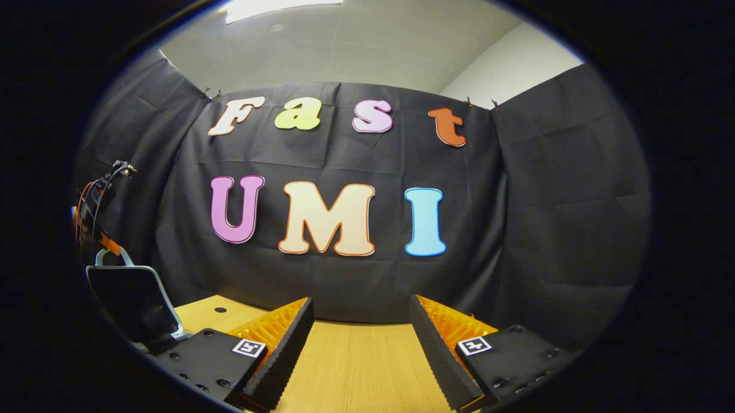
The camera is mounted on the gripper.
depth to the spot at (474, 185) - 81 centimetres
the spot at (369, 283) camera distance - 67 centimetres
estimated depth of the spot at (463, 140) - 88 centimetres
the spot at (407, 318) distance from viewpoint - 65 centimetres
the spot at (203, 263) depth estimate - 60 centimetres
